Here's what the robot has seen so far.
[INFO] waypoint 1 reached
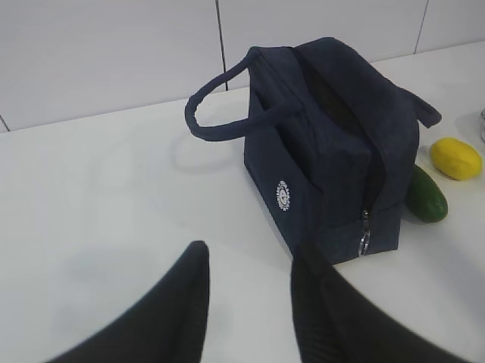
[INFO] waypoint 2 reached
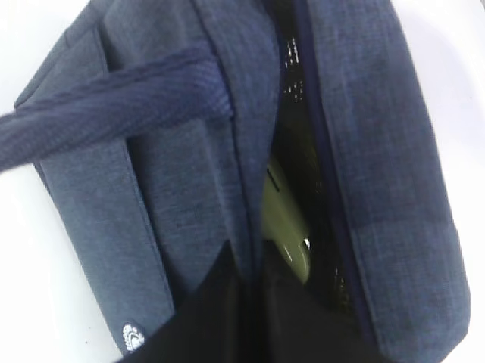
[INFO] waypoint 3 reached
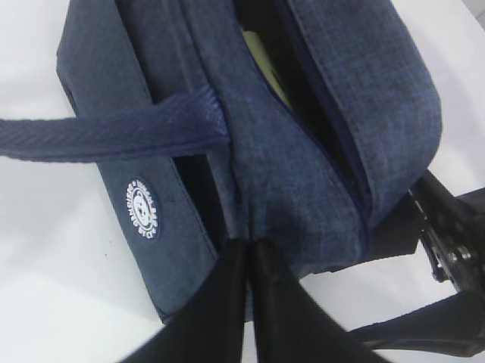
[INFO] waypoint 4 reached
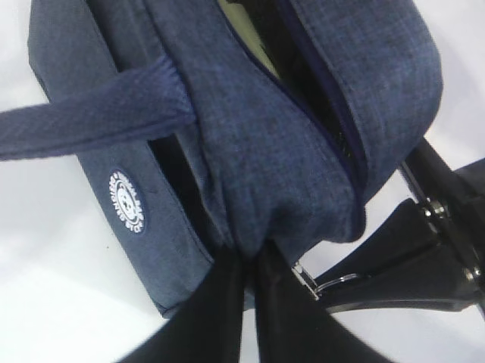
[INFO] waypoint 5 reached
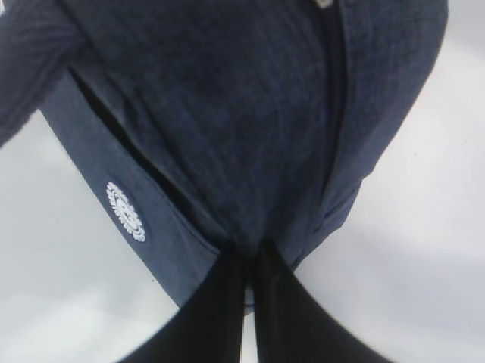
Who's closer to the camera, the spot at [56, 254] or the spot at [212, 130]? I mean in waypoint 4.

The spot at [212, 130] is in front.

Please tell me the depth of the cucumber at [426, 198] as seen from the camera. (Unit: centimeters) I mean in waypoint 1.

Depth: 46.7 cm.

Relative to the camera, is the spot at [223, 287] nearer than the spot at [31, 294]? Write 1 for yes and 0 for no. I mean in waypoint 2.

1

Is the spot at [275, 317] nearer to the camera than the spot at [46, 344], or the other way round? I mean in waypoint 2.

That's the spot at [275, 317].

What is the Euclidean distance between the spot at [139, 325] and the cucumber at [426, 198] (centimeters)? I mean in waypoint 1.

Around 46.6 cm.

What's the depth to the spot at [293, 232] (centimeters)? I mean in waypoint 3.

Depth: 11.5 cm.

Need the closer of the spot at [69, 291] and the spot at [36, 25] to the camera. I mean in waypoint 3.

Pretty sure it's the spot at [69, 291].

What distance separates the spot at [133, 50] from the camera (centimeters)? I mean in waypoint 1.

Somewhere near 62.2 cm.

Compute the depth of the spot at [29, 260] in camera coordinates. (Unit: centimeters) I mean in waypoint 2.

Roughly 22.5 cm.

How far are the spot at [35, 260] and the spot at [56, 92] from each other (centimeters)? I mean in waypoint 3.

Looks like 12.3 cm.

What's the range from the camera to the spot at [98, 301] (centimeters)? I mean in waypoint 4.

20.6 cm or so.

